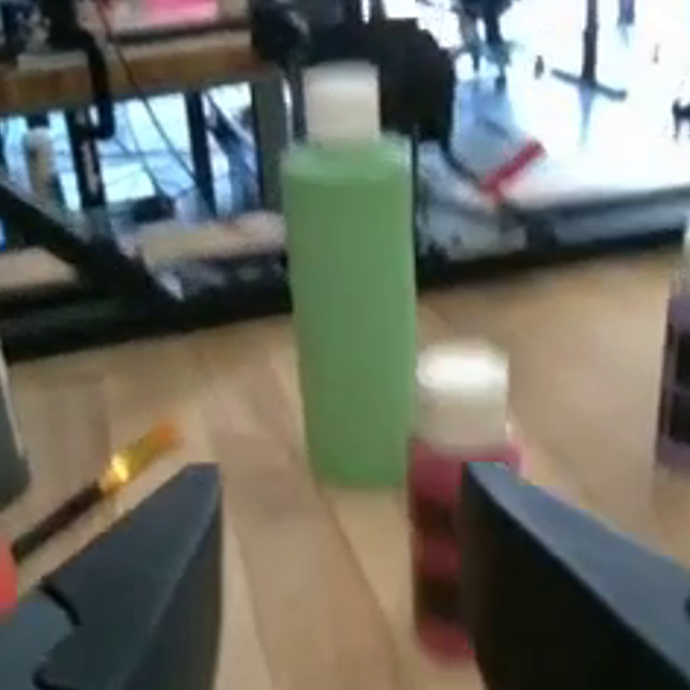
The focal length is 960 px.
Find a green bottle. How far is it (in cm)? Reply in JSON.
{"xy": [346, 311], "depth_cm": 36.4}
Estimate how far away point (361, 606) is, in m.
0.333
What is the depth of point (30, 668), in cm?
6.2
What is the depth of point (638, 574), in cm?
7.7
